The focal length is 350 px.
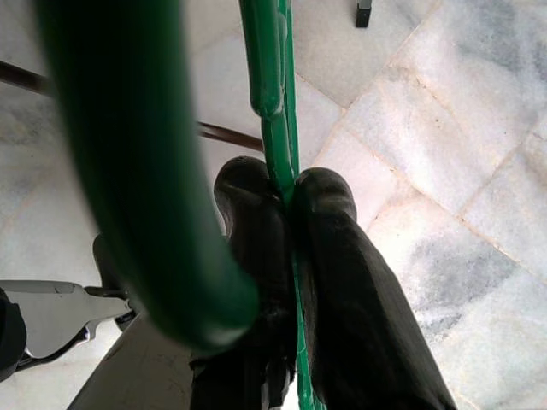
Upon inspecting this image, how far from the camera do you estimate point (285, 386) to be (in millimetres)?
71

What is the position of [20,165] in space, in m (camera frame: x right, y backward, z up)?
(-0.470, -0.642, 0.069)

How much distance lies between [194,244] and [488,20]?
2.490ft

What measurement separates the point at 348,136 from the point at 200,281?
23.50 inches

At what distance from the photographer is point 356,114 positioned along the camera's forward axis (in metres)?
0.626

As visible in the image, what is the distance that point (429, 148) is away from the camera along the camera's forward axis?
0.623m

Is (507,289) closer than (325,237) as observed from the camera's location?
No

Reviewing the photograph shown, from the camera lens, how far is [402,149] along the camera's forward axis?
62.4 cm

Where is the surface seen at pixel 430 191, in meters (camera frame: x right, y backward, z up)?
(0.282, -0.625, 0.019)

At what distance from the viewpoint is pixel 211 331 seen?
0.065m

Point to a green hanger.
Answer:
[271,86]

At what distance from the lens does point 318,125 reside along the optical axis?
2.058 feet

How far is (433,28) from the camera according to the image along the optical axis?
621 mm

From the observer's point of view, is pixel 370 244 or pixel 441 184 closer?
pixel 370 244

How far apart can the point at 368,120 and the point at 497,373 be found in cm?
51.4

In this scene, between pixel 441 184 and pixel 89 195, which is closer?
pixel 89 195

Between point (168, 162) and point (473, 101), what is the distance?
2.293ft

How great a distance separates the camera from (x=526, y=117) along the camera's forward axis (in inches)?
24.36
